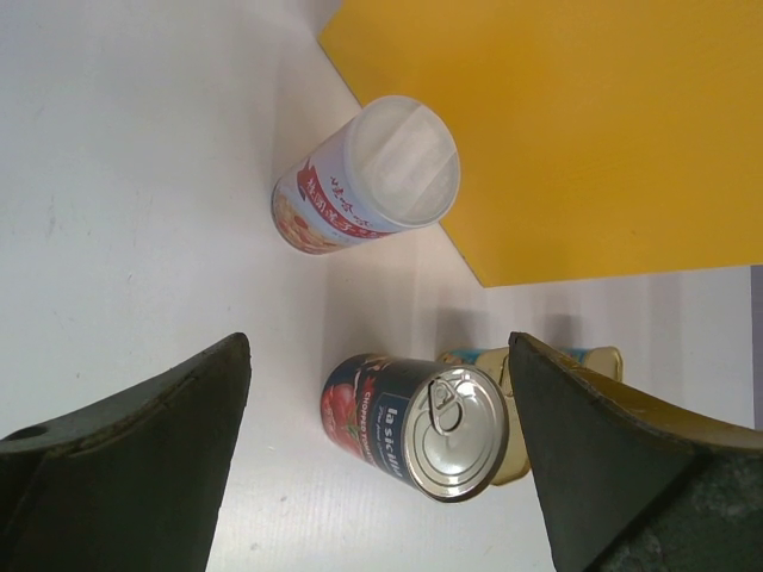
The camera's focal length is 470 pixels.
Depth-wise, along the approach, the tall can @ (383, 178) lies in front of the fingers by 10.0cm.
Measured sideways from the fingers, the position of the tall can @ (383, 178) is 0.2cm to the right.
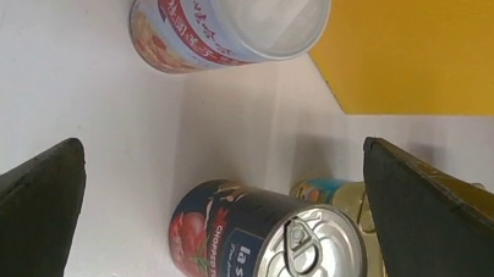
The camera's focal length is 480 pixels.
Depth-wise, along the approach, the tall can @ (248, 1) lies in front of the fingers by 8.5cm.
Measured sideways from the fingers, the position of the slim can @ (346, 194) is 8.5cm to the right.
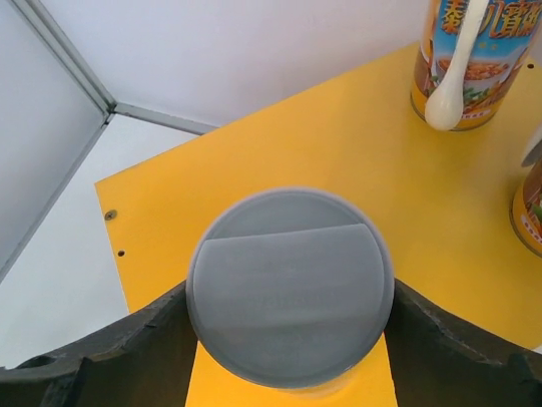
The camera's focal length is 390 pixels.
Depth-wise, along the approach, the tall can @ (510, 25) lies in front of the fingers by 13.3cm.
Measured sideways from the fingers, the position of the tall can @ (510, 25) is 11.4cm to the right.
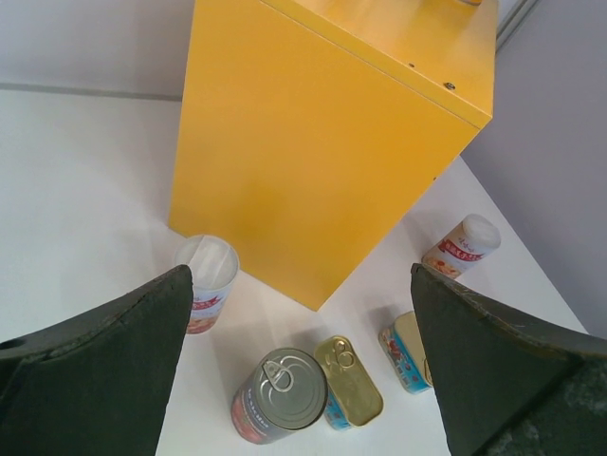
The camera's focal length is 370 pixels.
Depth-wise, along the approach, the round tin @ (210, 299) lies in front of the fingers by 10.3cm.
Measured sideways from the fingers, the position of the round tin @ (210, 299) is 9.4cm to the left.
